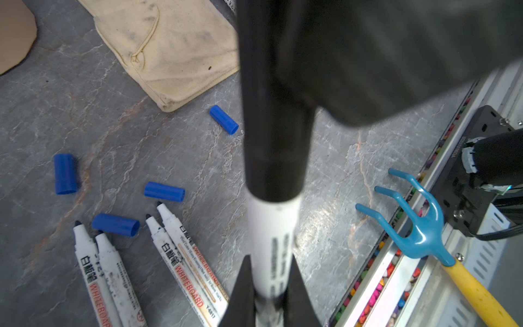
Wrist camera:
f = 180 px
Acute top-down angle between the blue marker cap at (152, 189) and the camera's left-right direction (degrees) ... 11°
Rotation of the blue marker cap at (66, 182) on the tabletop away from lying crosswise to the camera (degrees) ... 73°
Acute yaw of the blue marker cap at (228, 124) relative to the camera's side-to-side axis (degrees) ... 42°
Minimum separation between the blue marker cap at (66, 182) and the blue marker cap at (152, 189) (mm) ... 58 millimeters
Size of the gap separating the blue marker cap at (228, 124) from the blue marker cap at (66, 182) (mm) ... 133 millimeters
